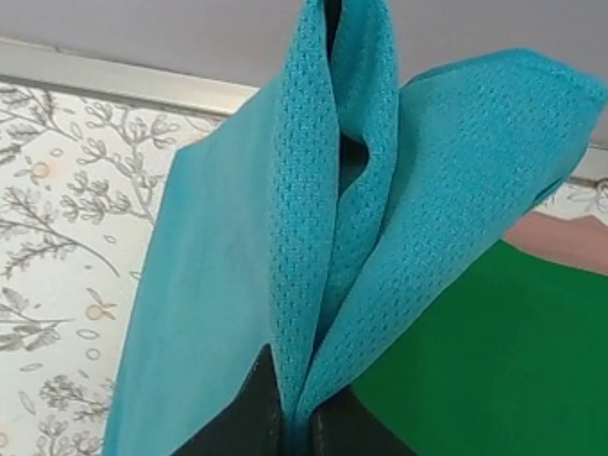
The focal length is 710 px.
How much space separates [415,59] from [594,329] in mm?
167

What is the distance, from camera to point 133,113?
0.41 metres

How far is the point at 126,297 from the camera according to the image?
38.1 centimetres

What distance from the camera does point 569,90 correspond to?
0.11m

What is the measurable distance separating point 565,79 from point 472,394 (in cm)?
24.1

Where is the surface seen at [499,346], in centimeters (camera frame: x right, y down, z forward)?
(9.3, 5.6, 33.2)

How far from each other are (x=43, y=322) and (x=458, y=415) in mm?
222

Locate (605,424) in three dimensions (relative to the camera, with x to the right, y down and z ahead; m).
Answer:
(0.144, 0.094, 0.330)

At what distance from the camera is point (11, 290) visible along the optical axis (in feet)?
1.25

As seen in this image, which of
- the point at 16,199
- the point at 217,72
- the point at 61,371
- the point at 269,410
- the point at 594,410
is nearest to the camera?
the point at 269,410

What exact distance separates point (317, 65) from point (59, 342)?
1.013 feet

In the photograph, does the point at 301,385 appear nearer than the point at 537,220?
Yes

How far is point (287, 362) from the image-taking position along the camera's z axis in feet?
0.34

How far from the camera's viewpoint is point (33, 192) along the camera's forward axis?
398mm

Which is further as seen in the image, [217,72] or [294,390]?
[217,72]

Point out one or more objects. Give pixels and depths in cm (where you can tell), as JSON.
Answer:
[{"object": "green t-shirt", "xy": [539, 367], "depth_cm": 33.1}, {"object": "teal-blue t-shirt", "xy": [217, 260]}]

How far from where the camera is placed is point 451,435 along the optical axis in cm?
32.5

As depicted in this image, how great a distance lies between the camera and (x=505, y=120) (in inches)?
4.42
